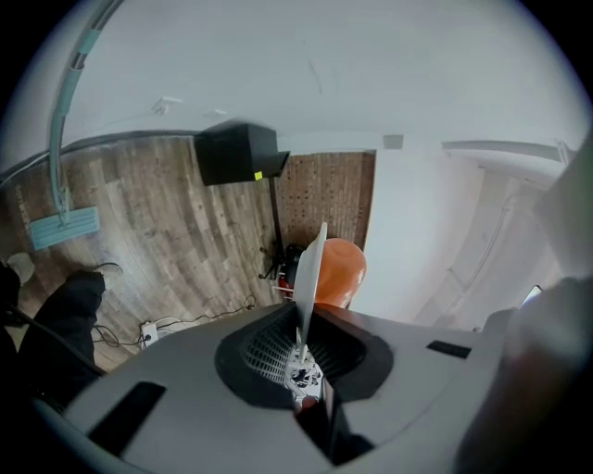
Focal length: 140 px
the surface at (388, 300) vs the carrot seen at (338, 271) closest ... The carrot seen at (338, 271)
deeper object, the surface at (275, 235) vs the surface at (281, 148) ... The surface at (275, 235)
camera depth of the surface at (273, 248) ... 2.31 m
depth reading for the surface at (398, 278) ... 2.03 m
